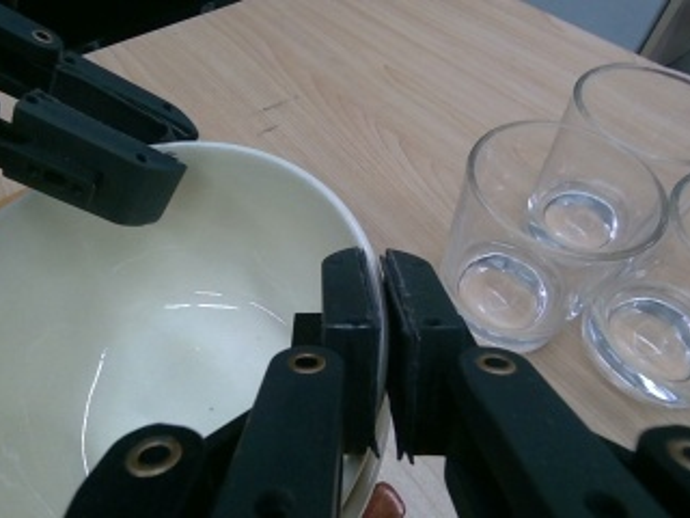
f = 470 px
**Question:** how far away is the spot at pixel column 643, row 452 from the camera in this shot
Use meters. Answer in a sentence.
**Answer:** The range from the camera to the spot at pixel column 643, row 452 is 0.055m.

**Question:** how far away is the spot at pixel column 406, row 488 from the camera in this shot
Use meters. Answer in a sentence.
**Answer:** The range from the camera to the spot at pixel column 406, row 488 is 0.189m.

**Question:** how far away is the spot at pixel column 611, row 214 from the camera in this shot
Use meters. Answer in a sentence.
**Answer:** The range from the camera to the spot at pixel column 611, row 214 is 0.209m.

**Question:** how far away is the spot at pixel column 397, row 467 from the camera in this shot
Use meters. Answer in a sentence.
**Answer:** The range from the camera to the spot at pixel column 397, row 467 is 0.194m.

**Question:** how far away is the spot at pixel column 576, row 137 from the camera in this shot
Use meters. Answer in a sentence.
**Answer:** The range from the camera to the spot at pixel column 576, row 137 is 0.200m.

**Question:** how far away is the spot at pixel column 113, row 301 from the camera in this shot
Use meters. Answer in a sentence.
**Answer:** The range from the camera to the spot at pixel column 113, row 301 is 0.155m.

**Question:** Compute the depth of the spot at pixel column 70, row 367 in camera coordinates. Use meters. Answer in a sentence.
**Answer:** By my estimate, the spot at pixel column 70, row 367 is 0.146m from the camera.

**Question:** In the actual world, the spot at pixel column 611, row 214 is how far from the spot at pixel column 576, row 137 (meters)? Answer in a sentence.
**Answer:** In the real scene, the spot at pixel column 611, row 214 and the spot at pixel column 576, row 137 are separated by 0.038m, point to point.

